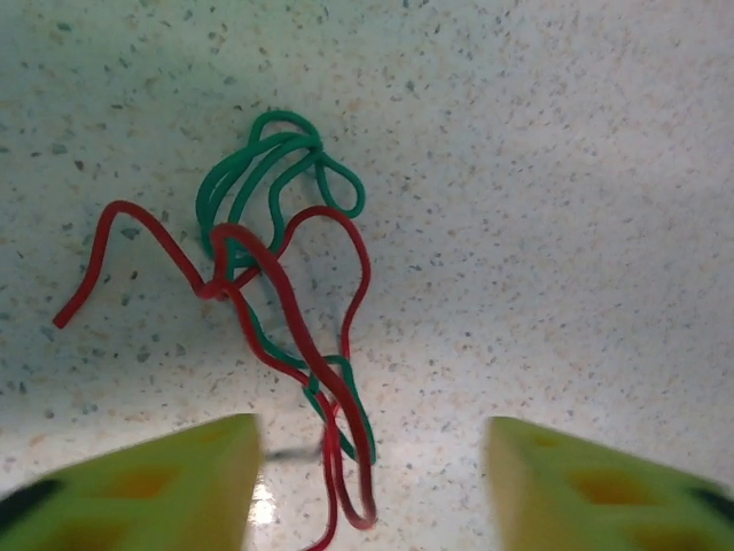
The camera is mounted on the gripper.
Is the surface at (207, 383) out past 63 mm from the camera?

Yep.

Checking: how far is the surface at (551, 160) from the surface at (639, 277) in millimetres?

About 93 mm apart.

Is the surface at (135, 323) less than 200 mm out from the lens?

Yep.

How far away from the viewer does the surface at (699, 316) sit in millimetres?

The camera is 279 mm from the surface at (699, 316).

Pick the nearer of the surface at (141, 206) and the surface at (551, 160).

The surface at (141, 206) is the nearer one.

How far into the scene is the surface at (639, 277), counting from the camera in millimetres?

About 245 mm from the camera.

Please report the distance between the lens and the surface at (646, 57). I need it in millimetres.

245 mm.

